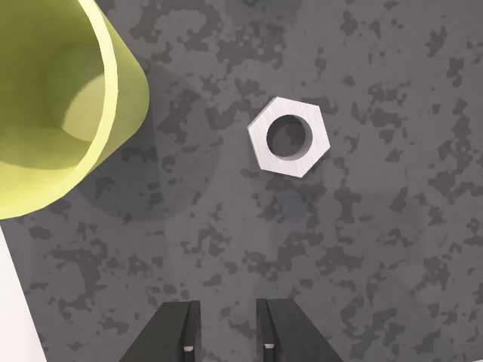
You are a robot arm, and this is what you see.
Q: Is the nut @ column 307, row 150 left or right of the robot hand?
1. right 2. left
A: 1. right
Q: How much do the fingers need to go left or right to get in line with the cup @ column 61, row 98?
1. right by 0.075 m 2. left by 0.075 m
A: 2. left by 0.075 m
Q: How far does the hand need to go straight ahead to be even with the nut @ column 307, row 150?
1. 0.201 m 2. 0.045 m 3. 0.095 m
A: 3. 0.095 m
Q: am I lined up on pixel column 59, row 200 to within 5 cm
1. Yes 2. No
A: 2. No
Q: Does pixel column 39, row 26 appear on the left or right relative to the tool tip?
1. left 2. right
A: 1. left
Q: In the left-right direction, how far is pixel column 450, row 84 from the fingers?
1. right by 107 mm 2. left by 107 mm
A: 1. right by 107 mm
